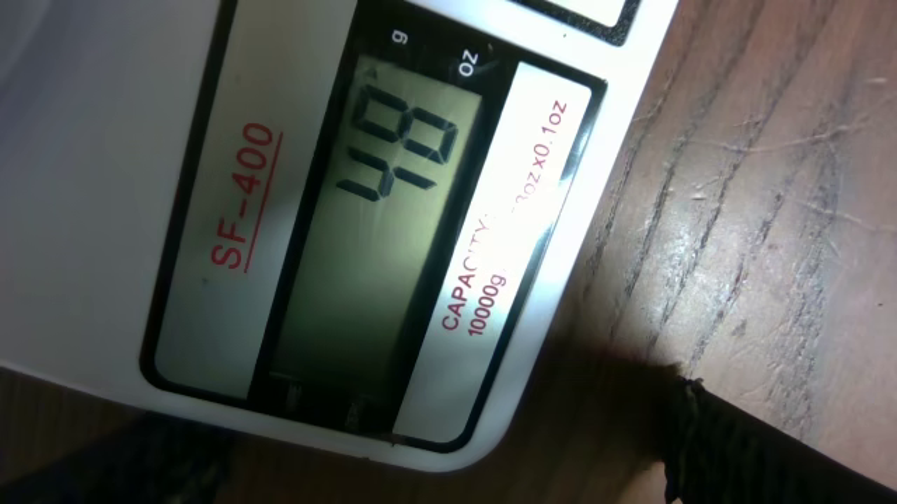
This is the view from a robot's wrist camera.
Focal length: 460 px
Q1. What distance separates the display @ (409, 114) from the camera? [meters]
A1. 0.070 m, roughly.

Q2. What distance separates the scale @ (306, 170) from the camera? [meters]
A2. 0.070 m, roughly.

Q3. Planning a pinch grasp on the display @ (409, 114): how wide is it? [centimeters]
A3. 1.9 cm wide.

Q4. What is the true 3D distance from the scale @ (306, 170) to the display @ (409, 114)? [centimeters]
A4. 1.8 cm

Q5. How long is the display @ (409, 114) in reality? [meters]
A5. That's around 0.053 m.

